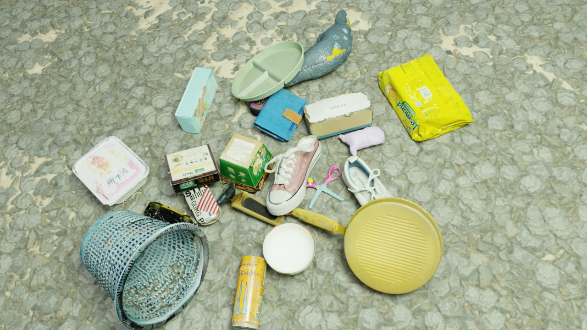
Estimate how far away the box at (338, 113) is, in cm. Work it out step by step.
Endpoints: (305, 124), (372, 107)
Real size: about 17.6 cm
Apparent size = sqrt((372 - 305)^2 + (124 - 107)^2) = 69 px
Focal length: about 420 px
Distance = focal length * real size / apparent size = 420 * 17.6 / 69 = 107.1 cm
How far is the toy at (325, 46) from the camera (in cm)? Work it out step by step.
Endpoints: (346, 13), (285, 87)
Real size: about 27.0 cm
Apparent size = sqrt((346 - 285)^2 + (87 - 13)^2) = 96 px
Distance = focal length * real size / apparent size = 420 * 27.0 / 96 = 118.1 cm
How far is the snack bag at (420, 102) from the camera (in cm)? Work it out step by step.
Endpoints: (402, 64), (446, 133)
Real size: about 21.2 cm
Apparent size = sqrt((446 - 402)^2 + (133 - 64)^2) = 82 px
Distance = focal length * real size / apparent size = 420 * 21.2 / 82 = 108.6 cm
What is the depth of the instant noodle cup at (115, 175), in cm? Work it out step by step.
Endpoints: (90, 150), (132, 195)
Real size: about 15.6 cm
Apparent size = sqrt((132 - 90)^2 + (195 - 150)^2) = 62 px
Distance = focal length * real size / apparent size = 420 * 15.6 / 62 = 105.7 cm
